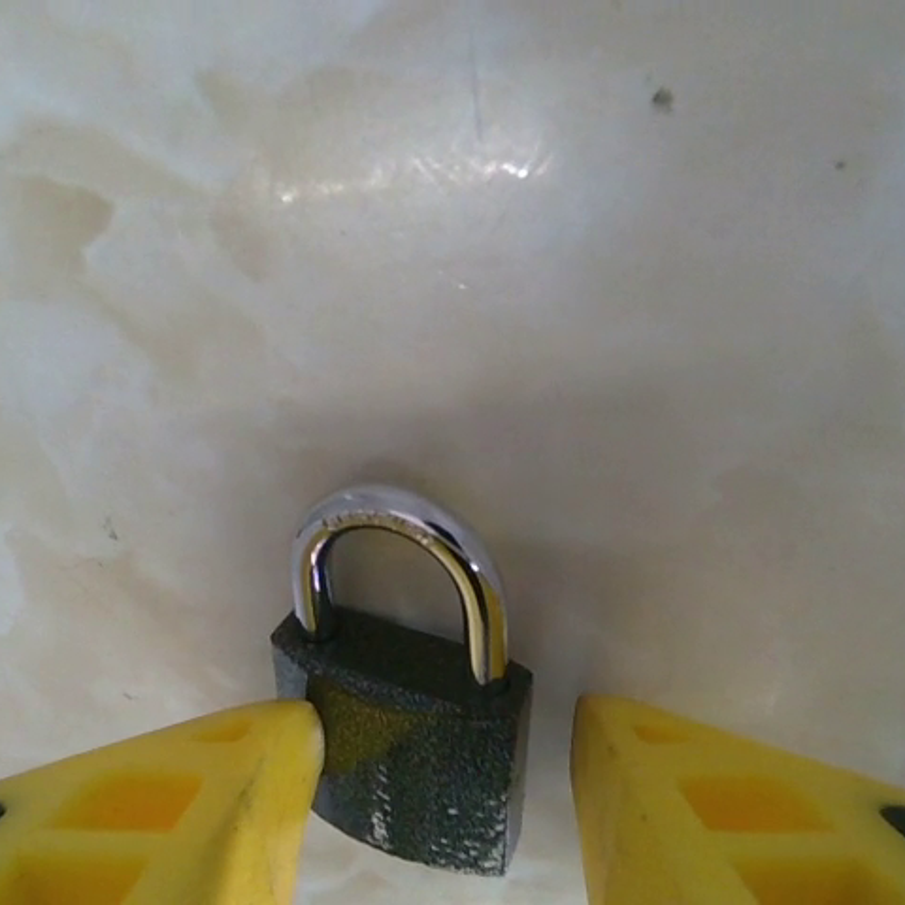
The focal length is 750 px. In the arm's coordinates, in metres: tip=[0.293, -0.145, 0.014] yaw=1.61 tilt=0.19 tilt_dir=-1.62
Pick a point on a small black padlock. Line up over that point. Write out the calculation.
Small black padlock: pixel (423, 711)
Where the gripper would land: (440, 729)
Offset right in the picture: about -0.002 m
Offset up in the picture: about 0.010 m
Picture right, in the arm's axes = (cos(yaw), sin(yaw)) = (cos(1.61), sin(1.61)) = (-0.039, 0.999)
Picture up, in the arm's axes = (-sin(yaw), cos(yaw)) = (-0.999, -0.039)
Move = offset right * picture right + offset up * picture up = -0.002 * (-0.039, 0.999) + 0.010 * (-0.999, -0.039) = (-0.010, -0.002) m
Goal = tip + move = (0.293, -0.145) + (-0.010, -0.002) = (0.283, -0.147) m
Length of the move = sqrt((-0.010)^2 + (-0.002)^2) = 0.010 m
Lined up to begin with (within 0.02 m)? 0.010 < 0.02, so yes
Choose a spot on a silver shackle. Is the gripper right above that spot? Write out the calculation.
Silver shackle: pixel (381, 508)
Where the gripper would land: (440, 729)
Offset right in the picture: about -0.007 m
Offset up in the picture: about 0.032 m
Picture right, in the arm's axes = (cos(yaw), sin(yaw)) = (cos(1.61), sin(1.61)) = (-0.039, 0.999)
Picture up, in the arm's axes = (-sin(yaw), cos(yaw)) = (-0.999, -0.039)
Move = offset right * picture right + offset up * picture up = -0.007 * (-0.039, 0.999) + 0.032 * (-0.999, -0.039) = (-0.032, -0.008) m
Goal = tip + move = (0.293, -0.145) + (-0.032, -0.008) = (0.261, -0.153) m
Length of the move = sqrt((-0.032)^2 + (-0.008)^2) = 0.033 m
Lined up (within 0.02 m)? 0.033 >= 0.02, so no
